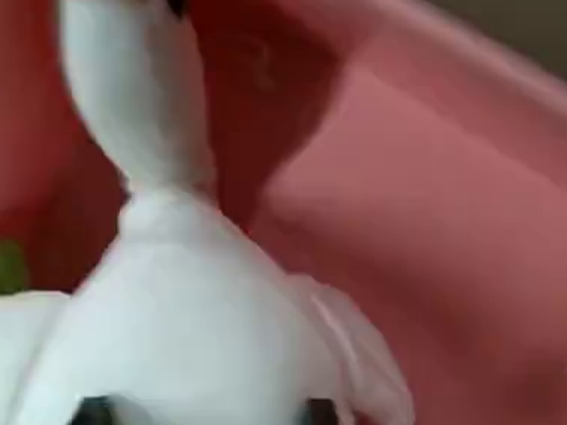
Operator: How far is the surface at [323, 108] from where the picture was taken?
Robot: Depth: 23.1 cm.
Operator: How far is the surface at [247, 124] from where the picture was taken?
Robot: Depth: 23.7 cm.
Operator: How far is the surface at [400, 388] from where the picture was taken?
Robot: Depth: 18.7 cm.
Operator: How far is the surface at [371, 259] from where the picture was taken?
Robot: Depth: 23.7 cm.
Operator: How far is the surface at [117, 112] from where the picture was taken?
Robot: Depth: 16.2 cm.
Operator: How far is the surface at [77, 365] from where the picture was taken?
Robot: Depth: 14.6 cm.
